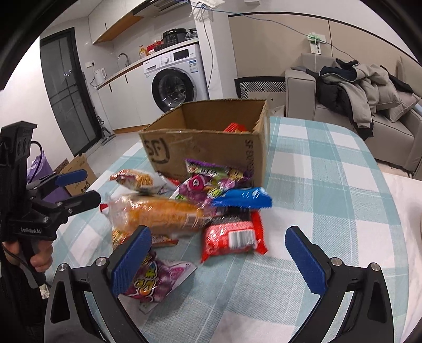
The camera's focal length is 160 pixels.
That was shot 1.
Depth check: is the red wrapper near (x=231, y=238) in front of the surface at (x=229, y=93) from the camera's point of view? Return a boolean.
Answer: true
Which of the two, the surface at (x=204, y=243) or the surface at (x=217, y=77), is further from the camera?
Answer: It's the surface at (x=217, y=77).
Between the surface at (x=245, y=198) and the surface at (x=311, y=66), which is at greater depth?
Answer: That's the surface at (x=311, y=66).
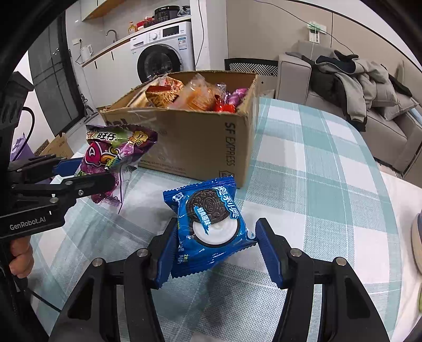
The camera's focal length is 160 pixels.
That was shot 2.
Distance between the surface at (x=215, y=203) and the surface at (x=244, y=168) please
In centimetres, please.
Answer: roughly 6.7 centimeters
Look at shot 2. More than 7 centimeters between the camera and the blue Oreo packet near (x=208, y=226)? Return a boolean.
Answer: true
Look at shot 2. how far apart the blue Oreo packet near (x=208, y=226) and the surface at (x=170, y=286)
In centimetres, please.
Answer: Approximately 8.0 centimeters.
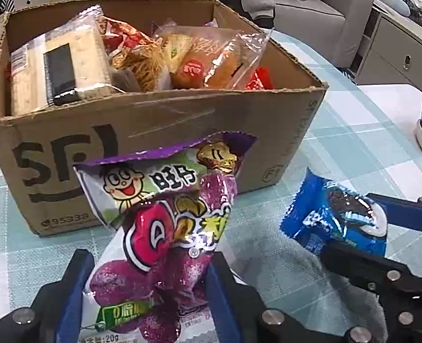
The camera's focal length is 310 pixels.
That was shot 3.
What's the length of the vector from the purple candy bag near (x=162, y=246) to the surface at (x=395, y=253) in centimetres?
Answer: I'd say 24.3 centimeters.
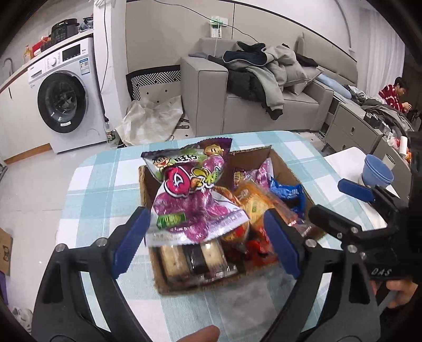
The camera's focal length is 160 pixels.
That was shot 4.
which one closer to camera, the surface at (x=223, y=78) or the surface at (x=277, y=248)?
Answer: The surface at (x=277, y=248) is closest.
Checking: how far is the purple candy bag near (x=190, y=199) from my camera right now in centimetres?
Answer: The depth is 14.9 centimeters.
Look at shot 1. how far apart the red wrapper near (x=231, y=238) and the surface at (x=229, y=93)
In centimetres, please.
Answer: Roughly 164.3 centimeters in a straight line.
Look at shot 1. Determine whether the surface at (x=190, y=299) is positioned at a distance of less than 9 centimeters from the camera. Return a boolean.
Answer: false
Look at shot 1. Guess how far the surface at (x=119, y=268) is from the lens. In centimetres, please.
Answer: Looks like 6.0 centimeters.
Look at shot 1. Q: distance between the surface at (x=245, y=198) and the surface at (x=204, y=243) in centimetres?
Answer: Straight line: 6.6 centimeters.
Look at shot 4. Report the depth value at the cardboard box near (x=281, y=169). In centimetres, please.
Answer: It's 22.9 centimeters away.
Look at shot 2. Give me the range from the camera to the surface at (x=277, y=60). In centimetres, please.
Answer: It's 128.1 centimeters away.
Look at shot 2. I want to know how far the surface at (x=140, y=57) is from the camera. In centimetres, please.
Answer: 105.0 centimeters, roughly.
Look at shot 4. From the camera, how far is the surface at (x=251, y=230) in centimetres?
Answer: The camera is 16.8 centimeters from the surface at (x=251, y=230).
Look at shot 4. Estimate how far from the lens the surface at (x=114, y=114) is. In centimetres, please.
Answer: Maybe 112.7 centimeters.
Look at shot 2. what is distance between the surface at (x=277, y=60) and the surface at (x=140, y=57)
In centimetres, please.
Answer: Roughly 138.6 centimeters in a straight line.
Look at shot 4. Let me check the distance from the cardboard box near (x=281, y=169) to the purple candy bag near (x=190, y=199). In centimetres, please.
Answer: Roughly 15.4 centimeters in a straight line.
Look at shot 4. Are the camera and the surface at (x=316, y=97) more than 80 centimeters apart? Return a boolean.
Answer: true
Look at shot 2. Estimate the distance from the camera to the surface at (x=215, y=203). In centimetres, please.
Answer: The depth is 11.1 centimeters.
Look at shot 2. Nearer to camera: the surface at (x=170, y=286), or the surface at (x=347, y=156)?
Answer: The surface at (x=170, y=286) is closer to the camera.
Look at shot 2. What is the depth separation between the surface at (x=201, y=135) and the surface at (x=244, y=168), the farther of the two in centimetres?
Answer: The gap is 2.2 centimeters.
